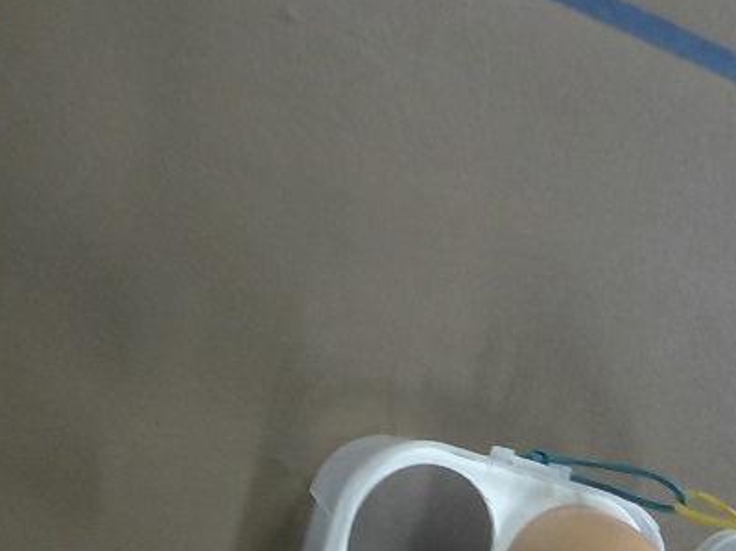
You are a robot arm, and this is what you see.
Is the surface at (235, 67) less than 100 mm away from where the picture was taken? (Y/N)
N
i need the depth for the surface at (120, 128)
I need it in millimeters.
235 mm
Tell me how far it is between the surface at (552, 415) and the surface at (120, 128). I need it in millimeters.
156 mm
